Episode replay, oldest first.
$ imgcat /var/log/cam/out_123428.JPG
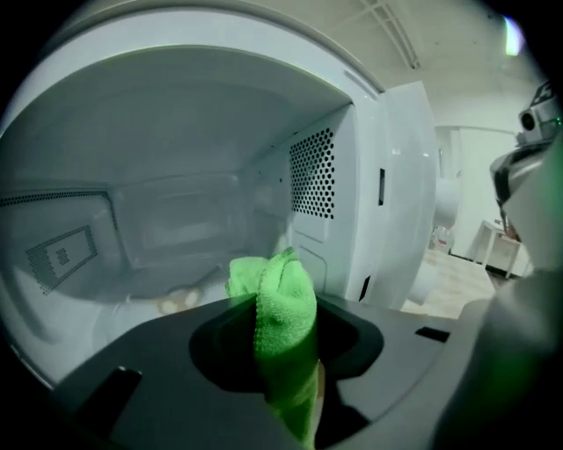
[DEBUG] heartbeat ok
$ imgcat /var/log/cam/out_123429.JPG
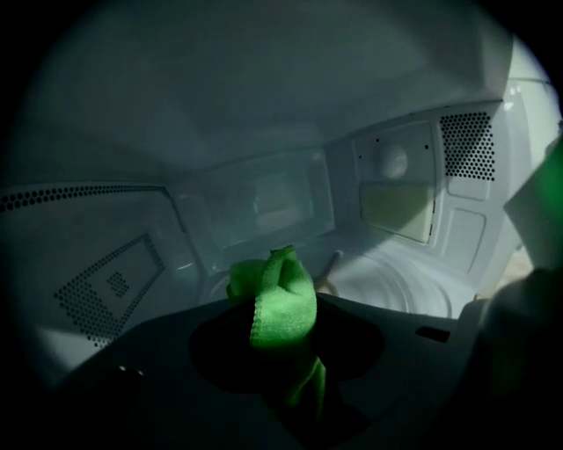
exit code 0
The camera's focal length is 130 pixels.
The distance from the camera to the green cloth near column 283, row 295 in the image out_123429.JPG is 8 cm.
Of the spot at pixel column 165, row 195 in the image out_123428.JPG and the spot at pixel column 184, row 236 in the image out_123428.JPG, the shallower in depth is the spot at pixel column 165, row 195 in the image out_123428.JPG.
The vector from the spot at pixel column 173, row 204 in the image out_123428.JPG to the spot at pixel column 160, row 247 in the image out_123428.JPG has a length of 10 cm.
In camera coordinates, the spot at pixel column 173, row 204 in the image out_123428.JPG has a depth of 23 cm.
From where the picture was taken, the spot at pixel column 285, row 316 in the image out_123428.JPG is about 7 cm away.
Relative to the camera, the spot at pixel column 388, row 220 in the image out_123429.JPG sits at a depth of 16 cm.
